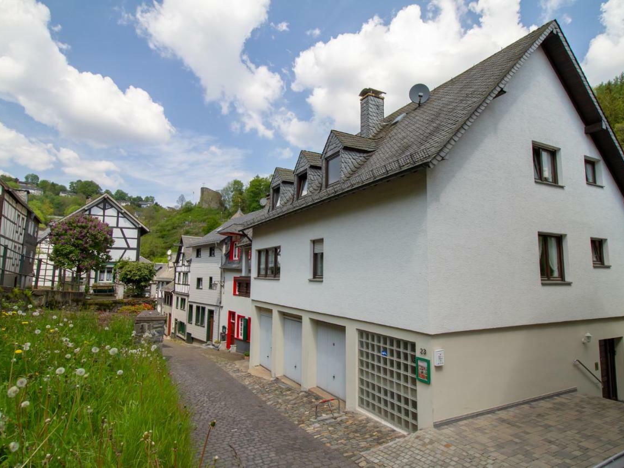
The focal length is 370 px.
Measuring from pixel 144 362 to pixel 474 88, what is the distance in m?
9.79

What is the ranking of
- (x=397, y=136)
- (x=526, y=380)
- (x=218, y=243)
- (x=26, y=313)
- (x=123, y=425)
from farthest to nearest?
(x=218, y=243) → (x=397, y=136) → (x=526, y=380) → (x=26, y=313) → (x=123, y=425)

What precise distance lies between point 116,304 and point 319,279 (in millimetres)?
10170

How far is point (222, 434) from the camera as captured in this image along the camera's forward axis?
842cm

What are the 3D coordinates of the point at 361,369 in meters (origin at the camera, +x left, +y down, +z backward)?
(-1.37, 3.71, -10.06)

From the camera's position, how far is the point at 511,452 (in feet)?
21.4

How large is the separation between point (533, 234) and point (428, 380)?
4.81m

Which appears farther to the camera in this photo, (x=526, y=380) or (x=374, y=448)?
(x=526, y=380)

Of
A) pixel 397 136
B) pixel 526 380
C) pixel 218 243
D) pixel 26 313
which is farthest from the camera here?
pixel 218 243

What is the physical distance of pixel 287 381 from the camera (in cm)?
1422

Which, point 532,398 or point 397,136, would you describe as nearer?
point 532,398

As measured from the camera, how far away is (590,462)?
620 centimetres

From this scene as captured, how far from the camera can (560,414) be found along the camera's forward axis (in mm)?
8283

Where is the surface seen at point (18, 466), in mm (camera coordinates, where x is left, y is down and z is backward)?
(1843, 1457, -2312)

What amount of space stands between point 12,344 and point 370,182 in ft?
23.9

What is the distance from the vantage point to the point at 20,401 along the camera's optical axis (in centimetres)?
315

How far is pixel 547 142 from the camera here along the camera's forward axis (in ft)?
33.4

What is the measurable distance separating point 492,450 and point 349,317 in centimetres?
458

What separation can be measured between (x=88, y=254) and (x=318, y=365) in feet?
51.5

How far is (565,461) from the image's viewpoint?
6245mm

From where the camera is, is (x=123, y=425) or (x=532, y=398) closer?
(x=123, y=425)

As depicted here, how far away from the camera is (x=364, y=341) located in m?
10.0

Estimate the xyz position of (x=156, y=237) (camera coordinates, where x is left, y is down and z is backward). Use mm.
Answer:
(32540, 789, -77069)
